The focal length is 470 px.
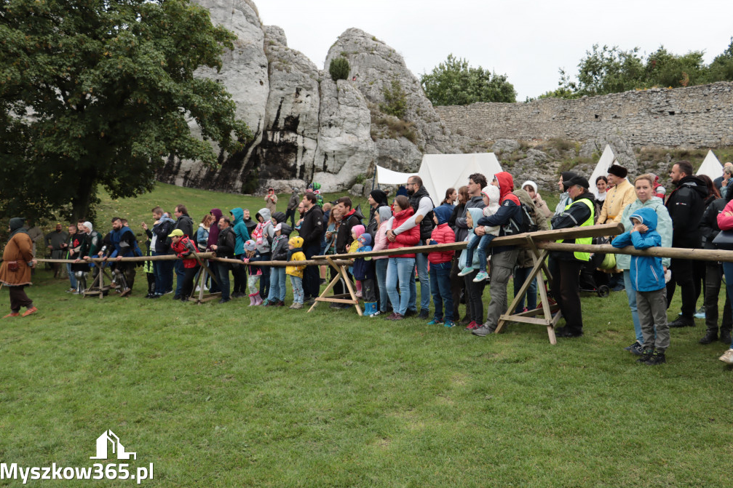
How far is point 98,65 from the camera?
12.9 meters

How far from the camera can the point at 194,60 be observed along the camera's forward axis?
15.9 meters

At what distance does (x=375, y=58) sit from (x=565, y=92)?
2736 centimetres

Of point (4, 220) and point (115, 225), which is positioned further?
point (4, 220)

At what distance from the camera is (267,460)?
13.3 feet

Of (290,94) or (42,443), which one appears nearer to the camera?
(42,443)

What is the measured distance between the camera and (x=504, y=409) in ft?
14.8

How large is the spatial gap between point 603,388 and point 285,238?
20.6ft

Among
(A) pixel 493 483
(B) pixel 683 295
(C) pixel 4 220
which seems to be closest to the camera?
(A) pixel 493 483

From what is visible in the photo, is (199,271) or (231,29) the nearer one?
(199,271)

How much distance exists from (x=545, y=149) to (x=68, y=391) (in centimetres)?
3077

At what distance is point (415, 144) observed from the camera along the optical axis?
3368cm

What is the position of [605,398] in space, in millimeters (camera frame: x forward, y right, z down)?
(4519, 2277, 1467)

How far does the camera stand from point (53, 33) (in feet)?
43.6

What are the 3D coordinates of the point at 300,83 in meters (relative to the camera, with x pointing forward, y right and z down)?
(28.96, -4.00, -9.81)

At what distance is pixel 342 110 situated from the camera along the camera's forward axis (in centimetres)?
3045

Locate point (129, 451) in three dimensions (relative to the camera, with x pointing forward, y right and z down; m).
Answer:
(4.38, -2.19, 1.91)

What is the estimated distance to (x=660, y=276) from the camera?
5054 millimetres

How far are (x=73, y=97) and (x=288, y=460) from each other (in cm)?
1333

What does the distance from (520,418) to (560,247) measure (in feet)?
7.57

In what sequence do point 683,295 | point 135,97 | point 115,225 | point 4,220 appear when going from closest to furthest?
point 683,295, point 115,225, point 135,97, point 4,220

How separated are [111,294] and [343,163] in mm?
19508

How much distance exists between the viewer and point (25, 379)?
20.8ft
